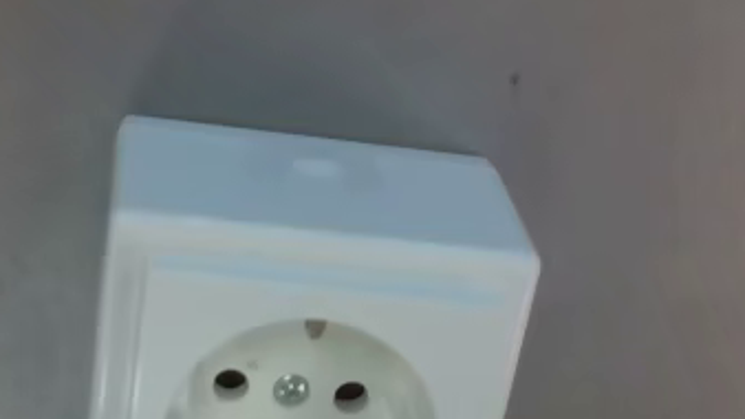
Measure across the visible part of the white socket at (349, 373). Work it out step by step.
Real size ≈ 5.9 cm
Edges: (97, 345), (507, 392)
Size in pixels = √((507 − 97)² + (392 − 345)²) = 413 px
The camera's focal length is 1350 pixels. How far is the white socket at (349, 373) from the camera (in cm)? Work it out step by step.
Depth = focal length × real size / size in pixels = 1350 × 5.9 / 413 = 19.3 cm
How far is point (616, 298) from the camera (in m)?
0.24
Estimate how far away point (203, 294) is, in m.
0.18
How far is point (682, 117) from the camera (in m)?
0.23
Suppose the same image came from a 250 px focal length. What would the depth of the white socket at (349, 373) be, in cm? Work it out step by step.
Depth = focal length × real size / size in pixels = 250 × 5.9 / 413 = 3.6 cm
